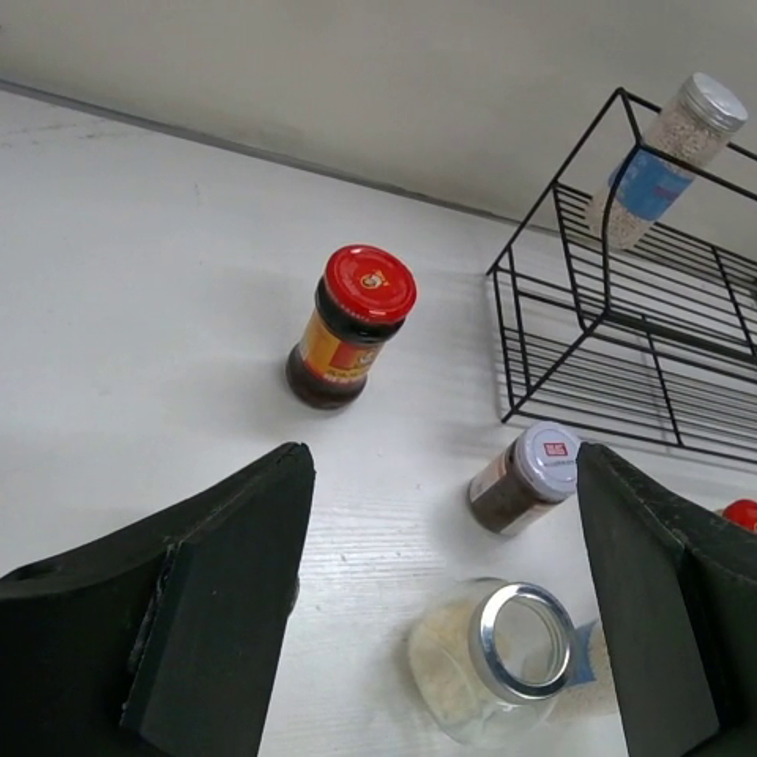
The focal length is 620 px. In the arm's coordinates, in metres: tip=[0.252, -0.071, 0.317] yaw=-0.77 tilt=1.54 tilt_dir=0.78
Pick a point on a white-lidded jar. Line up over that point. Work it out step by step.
White-lidded jar: at (529, 480)
Where the gripper would land: (241, 689)
Gap right in the picture ≈ 0.163 m
Gap up in the picture ≈ 0.138 m
Picture right, in the arm's axes = (cos(yaw), sin(yaw)) = (cos(-0.77), sin(-0.77)) = (0.718, -0.696)
Picture up, in the arm's axes = (-sin(yaw), cos(yaw)) = (0.696, 0.718)
Move = gap right × picture right + gap up × picture up = 0.163 × (0.718, -0.696) + 0.138 × (0.696, 0.718) = (0.213, -0.014) m
New position = tip + move = (0.252, -0.071) + (0.213, -0.014) = (0.465, -0.085) m
Distance to move = √(0.213² + (-0.014)²) = 0.213 m
Lined up to begin with (within 0.02 m)? 0.213 ≥ 0.02, so no
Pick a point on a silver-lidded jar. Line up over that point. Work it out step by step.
Silver-lidded jar: at (489, 650)
Where the gripper would land: (241, 689)
Gap right in the picture ≈ 0.120 m
Gap up in the picture ≈ 0.012 m
Picture right, in the arm's axes = (cos(yaw), sin(yaw)) = (cos(-0.77), sin(-0.77)) = (0.718, -0.696)
Picture up, in the arm's axes = (-sin(yaw), cos(yaw)) = (0.696, 0.718)
Move = gap right × picture right + gap up × picture up = 0.120 × (0.718, -0.696) + 0.012 × (0.696, 0.718) = (0.095, -0.075) m
New position = tip + move = (0.252, -0.071) + (0.095, -0.075) = (0.347, -0.146) m
Distance to move = √(0.095² + (-0.075)²) = 0.121 m
Lined up to begin with (within 0.02 m)? 0.121 ≥ 0.02, so no
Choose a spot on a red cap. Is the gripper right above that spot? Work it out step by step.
Red cap: at (371, 284)
Where the gripper would land: (241, 689)
Gap right in the picture ≈ 0.017 m
Gap up in the picture ≈ 0.228 m
Picture right, in the arm's axes = (cos(yaw), sin(yaw)) = (cos(-0.77), sin(-0.77)) = (0.718, -0.696)
Picture up, in the arm's axes = (-sin(yaw), cos(yaw)) = (0.696, 0.718)
Move = gap right × picture right + gap up × picture up = 0.017 × (0.718, -0.696) + 0.228 × (0.696, 0.718) = (0.171, 0.152) m
New position = tip + move = (0.252, -0.071) + (0.171, 0.152) = (0.423, 0.081) m
Distance to move = √(0.171² + 0.152²) = 0.229 m
Lined up (within 0.02 m)? 0.229 ≥ 0.02, so no
